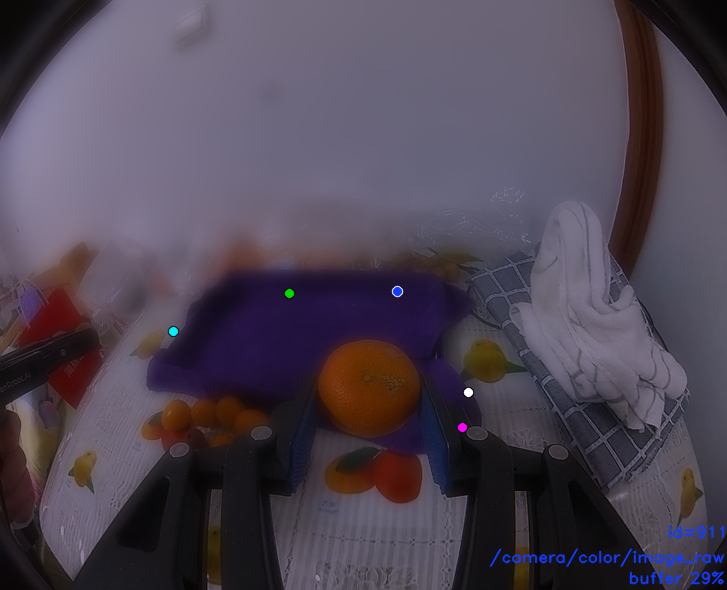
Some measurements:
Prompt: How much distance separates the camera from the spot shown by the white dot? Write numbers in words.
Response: Nine inches

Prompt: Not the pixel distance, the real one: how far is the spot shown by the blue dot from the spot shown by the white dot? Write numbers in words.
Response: Seven inches

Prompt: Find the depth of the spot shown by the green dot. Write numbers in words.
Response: Sixteen inches

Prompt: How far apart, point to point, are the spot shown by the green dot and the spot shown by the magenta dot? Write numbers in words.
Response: Fourteen inches

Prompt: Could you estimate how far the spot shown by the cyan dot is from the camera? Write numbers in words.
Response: Fifteen inches

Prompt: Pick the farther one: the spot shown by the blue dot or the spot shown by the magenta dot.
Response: The spot shown by the blue dot

